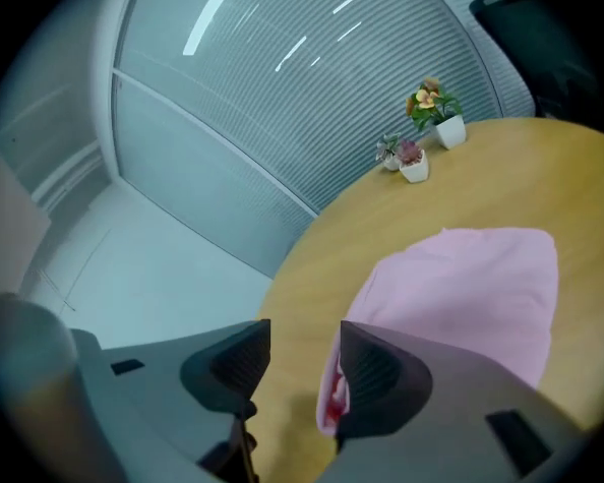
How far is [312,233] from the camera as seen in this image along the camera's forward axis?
530 mm

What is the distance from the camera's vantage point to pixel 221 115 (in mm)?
578

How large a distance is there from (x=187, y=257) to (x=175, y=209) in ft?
1.543

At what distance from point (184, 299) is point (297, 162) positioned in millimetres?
1504

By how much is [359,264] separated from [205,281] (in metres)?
1.537

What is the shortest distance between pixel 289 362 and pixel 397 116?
85.9 cm

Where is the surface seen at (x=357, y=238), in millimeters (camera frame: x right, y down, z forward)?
(123, -7, 329)

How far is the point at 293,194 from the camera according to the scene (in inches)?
32.84

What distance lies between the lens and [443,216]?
189 millimetres

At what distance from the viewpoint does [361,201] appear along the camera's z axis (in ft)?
1.323

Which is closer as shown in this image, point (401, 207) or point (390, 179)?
point (401, 207)

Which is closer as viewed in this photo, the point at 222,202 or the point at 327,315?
the point at 327,315

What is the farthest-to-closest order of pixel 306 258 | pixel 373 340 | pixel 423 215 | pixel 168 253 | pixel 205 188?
1. pixel 168 253
2. pixel 205 188
3. pixel 306 258
4. pixel 423 215
5. pixel 373 340

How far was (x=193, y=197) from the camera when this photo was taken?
40.35 inches

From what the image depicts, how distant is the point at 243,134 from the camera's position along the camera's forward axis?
0.647 metres

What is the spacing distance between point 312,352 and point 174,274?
1557 mm

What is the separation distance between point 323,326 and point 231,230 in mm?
1180

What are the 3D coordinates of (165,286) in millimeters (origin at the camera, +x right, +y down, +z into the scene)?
(-1277, 406, 1122)

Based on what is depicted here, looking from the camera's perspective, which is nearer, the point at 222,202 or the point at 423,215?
the point at 423,215

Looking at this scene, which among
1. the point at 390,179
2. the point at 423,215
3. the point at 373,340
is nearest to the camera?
the point at 373,340

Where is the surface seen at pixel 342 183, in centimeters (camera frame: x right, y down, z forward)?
(20.3, -29.6, 74.1)

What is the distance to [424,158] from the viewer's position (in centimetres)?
23.5

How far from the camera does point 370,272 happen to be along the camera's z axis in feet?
0.821
